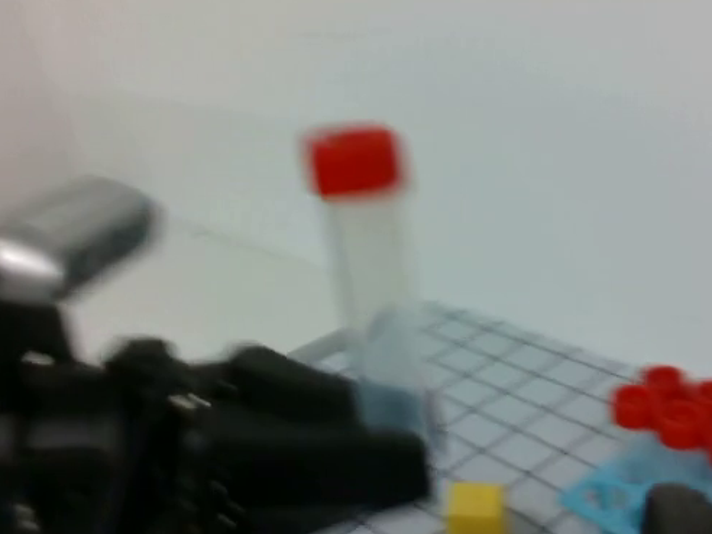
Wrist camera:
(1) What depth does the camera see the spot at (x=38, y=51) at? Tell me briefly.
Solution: I'd estimate 137.5 cm.
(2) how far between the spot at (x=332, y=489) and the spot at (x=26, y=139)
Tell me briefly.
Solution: I'd say 123.9 cm.
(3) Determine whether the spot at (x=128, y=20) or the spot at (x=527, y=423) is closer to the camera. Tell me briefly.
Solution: That would be the spot at (x=527, y=423).
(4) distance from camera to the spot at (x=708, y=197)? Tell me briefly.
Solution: Looks like 65.8 cm.
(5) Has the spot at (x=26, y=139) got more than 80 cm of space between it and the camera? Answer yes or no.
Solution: yes
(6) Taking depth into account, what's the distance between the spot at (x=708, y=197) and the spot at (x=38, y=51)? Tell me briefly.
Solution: That's roughly 107.4 cm.
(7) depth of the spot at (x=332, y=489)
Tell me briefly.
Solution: Estimated at 26.1 cm.
